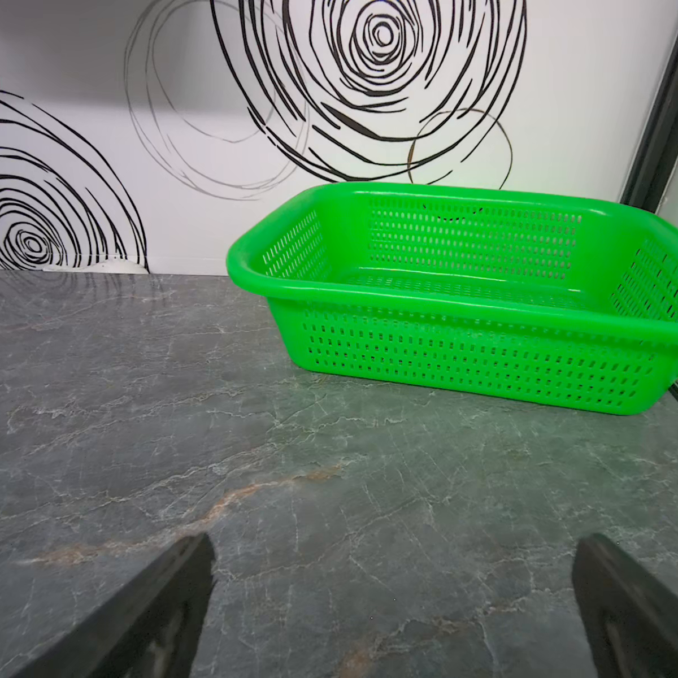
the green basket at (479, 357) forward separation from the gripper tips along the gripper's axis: 17.3 centimetres
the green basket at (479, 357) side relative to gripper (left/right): right
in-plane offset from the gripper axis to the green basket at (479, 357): right by 5.9 centimetres / down by 4.3 centimetres
